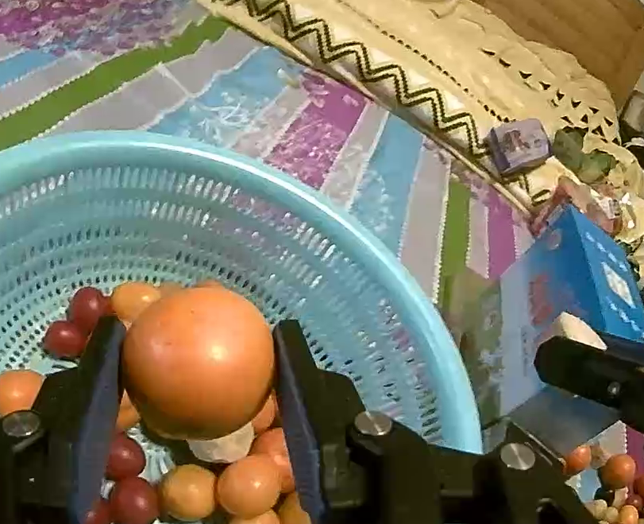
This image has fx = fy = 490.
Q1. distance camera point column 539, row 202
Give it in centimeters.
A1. 83.9

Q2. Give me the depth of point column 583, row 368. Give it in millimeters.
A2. 166

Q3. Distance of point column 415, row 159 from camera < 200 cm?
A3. Yes

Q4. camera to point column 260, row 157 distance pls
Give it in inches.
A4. 21.8

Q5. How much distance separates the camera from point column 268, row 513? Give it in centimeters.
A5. 27.3

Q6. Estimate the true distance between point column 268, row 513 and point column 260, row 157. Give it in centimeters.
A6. 39.6

